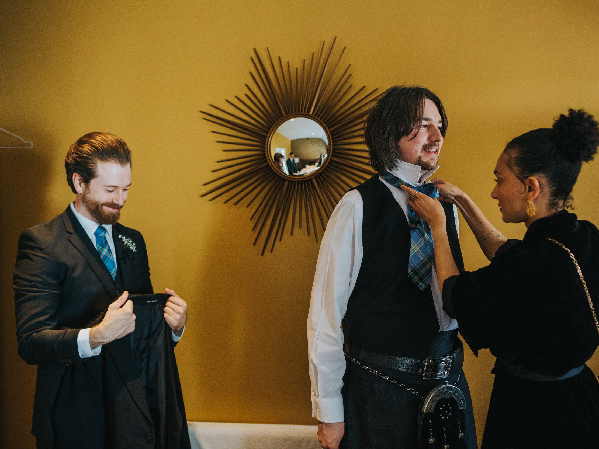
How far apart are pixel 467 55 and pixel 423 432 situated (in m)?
1.71

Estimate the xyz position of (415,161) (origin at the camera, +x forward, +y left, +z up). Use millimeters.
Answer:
(1352, -413, 224)

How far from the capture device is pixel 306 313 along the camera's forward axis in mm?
2010

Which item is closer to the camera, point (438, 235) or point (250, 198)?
point (438, 235)

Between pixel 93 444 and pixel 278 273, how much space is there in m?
1.03

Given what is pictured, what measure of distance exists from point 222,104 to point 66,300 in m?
1.19

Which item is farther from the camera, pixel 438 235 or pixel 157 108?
pixel 157 108

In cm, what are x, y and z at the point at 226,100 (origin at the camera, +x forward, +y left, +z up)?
(203, 38, 65)

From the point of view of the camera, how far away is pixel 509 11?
1.86 meters

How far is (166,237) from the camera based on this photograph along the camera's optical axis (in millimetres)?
2090

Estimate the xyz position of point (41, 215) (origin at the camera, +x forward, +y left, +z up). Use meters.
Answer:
(2.17, 1.42, 0.05)

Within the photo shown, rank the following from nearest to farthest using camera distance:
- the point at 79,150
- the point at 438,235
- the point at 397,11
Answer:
the point at 438,235, the point at 79,150, the point at 397,11

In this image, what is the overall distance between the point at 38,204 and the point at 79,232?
960mm

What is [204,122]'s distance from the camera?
2056 mm

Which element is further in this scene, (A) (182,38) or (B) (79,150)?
(A) (182,38)

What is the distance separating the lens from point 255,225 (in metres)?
2.02

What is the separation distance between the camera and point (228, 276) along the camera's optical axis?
6.72 feet

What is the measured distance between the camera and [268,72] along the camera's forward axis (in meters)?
2.01

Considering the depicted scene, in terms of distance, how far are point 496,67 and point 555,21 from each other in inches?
13.6

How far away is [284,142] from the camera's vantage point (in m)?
1.96

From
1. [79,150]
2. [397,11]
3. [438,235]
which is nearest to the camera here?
[438,235]

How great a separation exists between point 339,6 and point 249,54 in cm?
52

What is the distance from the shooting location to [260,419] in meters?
2.04
